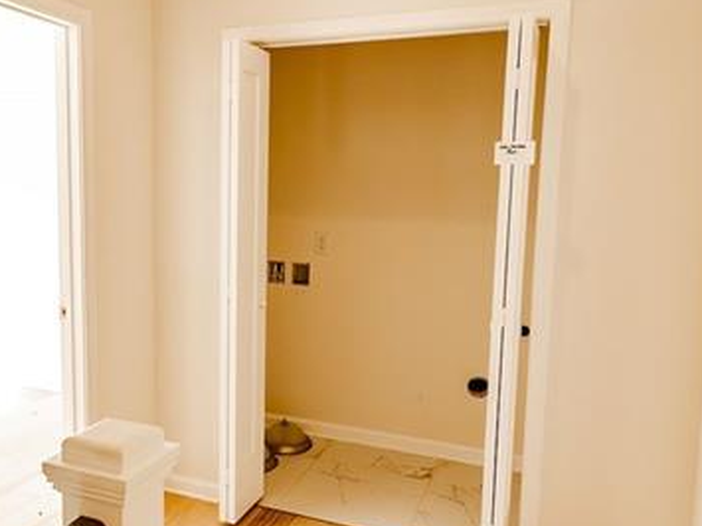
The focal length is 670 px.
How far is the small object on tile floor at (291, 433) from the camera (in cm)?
382.2
